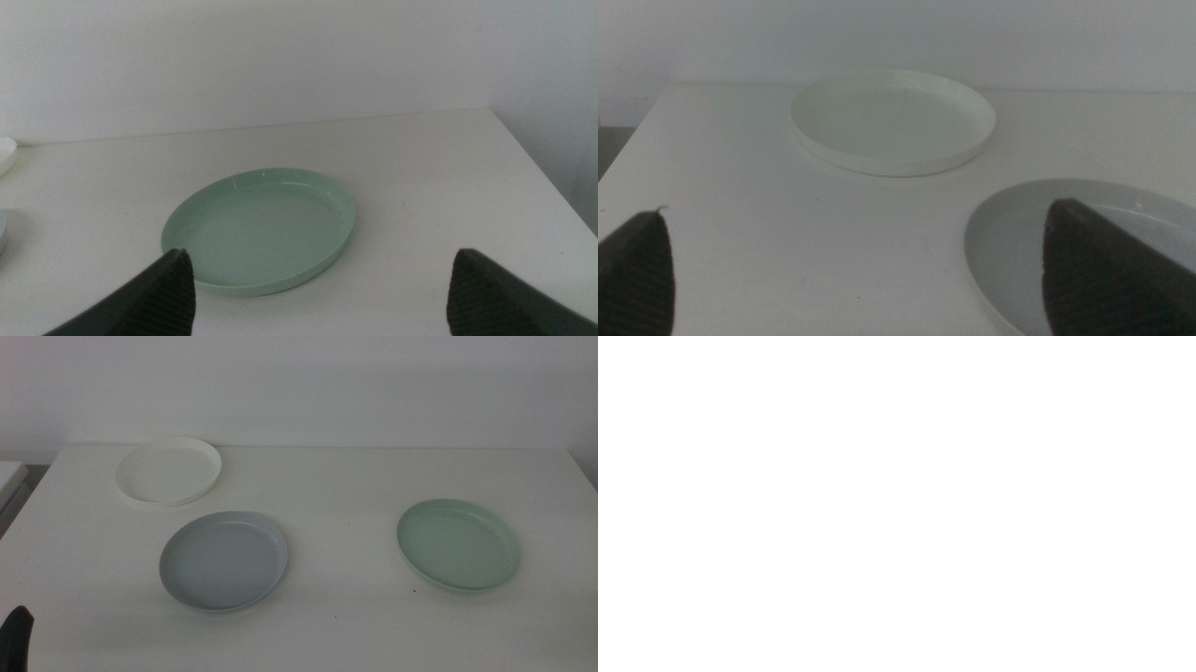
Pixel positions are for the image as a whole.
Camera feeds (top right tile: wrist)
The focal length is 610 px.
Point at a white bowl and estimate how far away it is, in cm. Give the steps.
Location: (894, 120)
Endpoints: (794, 123), (995, 123)
Size in pixels = 995 - 794 = 201 px
Physical size ≈ 17.7 cm
Distance from the camera = focal length * physical size / size in pixels = 610 * 17.7 / 201 = 53.7 cm
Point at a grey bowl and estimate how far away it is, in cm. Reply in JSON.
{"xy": [1015, 247], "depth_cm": 40.3}
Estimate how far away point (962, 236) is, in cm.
39.7
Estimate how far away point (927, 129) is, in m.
0.553
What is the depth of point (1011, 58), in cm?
63.0
